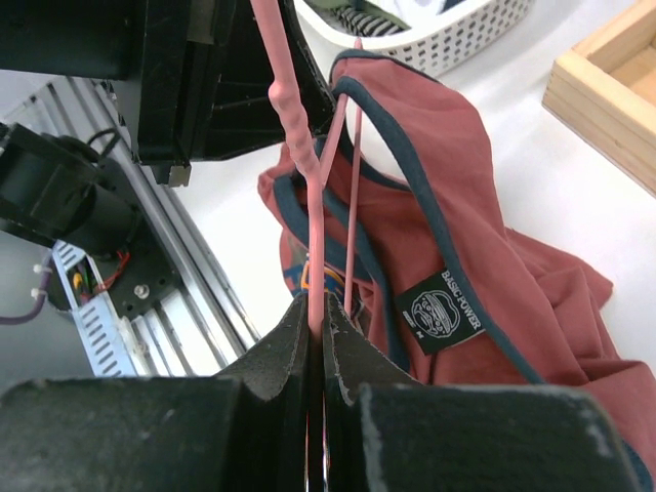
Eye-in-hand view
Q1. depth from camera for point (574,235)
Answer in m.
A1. Point (574,235) is at a depth of 0.301 metres.

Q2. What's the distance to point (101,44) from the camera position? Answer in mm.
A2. Point (101,44) sits 105 millimetres from the camera.

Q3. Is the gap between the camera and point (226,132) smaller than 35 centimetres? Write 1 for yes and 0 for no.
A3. 1

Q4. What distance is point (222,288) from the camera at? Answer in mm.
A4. Point (222,288) lies at roughly 372 millimetres from the camera.

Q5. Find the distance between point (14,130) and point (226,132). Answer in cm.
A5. The distance of point (14,130) from point (226,132) is about 22.9 centimetres.

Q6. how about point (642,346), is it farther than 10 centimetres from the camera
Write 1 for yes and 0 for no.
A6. 1

